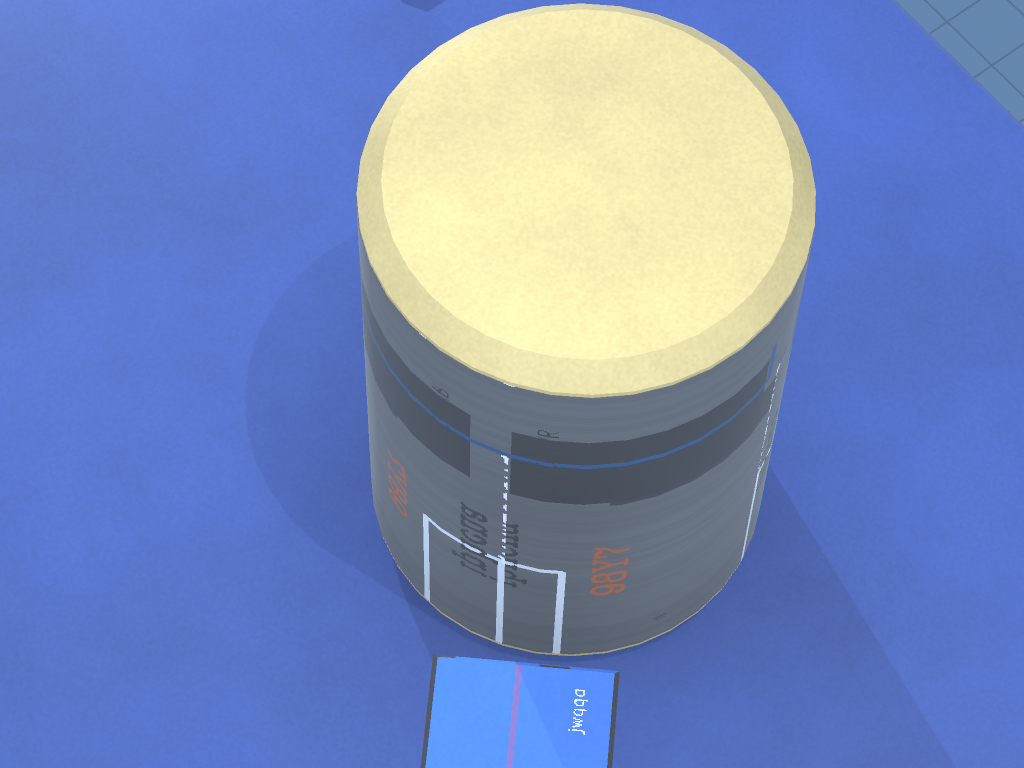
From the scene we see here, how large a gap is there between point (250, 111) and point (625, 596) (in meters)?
0.144

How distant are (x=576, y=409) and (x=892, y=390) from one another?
5.27 inches

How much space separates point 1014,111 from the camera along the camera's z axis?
1709 mm

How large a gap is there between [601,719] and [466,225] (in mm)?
81

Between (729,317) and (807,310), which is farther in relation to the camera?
(807,310)

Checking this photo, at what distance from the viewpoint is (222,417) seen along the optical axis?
23.56 inches

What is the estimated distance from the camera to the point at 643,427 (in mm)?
494

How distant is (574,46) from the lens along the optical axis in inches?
19.99

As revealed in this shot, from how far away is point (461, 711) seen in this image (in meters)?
0.485

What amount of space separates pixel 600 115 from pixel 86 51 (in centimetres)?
17.2

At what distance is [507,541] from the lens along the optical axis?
0.533 meters

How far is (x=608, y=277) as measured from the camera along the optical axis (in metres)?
0.487

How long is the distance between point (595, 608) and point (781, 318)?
8.2 cm

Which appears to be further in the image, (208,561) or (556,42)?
(208,561)

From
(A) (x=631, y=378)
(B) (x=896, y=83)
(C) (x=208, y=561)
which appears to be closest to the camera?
(A) (x=631, y=378)

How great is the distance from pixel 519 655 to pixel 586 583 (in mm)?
38

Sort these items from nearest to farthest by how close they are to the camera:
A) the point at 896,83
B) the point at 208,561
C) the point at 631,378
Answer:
the point at 631,378
the point at 208,561
the point at 896,83

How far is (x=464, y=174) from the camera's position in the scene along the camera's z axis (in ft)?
1.626

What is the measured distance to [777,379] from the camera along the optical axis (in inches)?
20.47

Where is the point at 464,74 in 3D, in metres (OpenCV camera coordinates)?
(-0.008, -0.050, 0.505)

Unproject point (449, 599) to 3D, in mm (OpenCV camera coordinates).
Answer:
(-11, 39, 567)

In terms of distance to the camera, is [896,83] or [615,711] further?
[896,83]

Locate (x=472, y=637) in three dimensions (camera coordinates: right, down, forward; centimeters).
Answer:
(-0.7, 4.7, 57.7)
